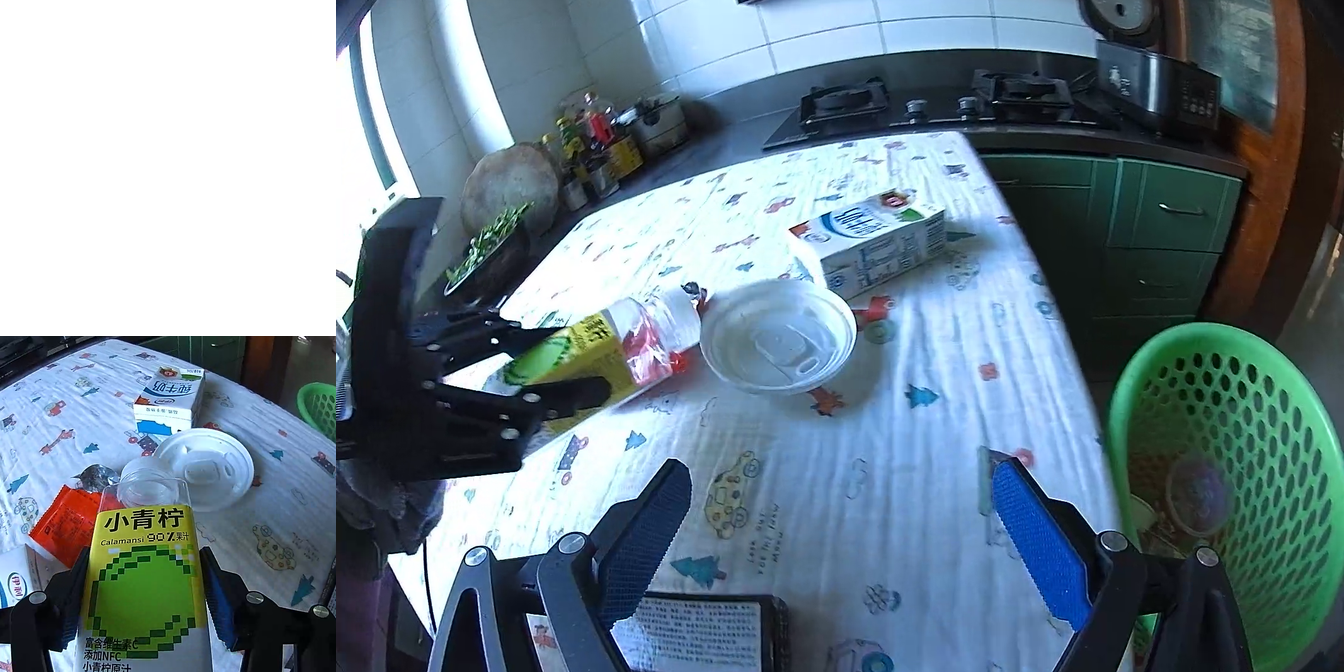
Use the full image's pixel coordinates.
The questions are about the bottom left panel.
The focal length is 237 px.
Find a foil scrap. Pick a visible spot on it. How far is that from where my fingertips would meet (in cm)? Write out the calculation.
Where the fingertips would meet: at (146, 553), depth ≈ 13.1 cm
Foil scrap: at (95, 475), depth ≈ 20.8 cm
Forward = object depth − fingertip depth = 20.8 − 13.1 = 7.7 cm
Right of the fingertips ≈ -4.5 cm
Down from the fingertips ≈ -4.9 cm
Total distance = √(forward² + right² + down²) = √(7.7² + (-4.5)² + (-4.9)²) = 10.2 cm
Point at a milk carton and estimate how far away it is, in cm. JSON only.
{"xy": [172, 397], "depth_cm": 24.7}
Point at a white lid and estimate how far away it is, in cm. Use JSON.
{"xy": [206, 470], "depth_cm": 22.9}
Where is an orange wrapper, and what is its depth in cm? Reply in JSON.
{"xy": [64, 523], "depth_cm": 18.2}
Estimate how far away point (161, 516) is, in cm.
11.6
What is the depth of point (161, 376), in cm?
28.0
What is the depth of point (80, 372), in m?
0.40
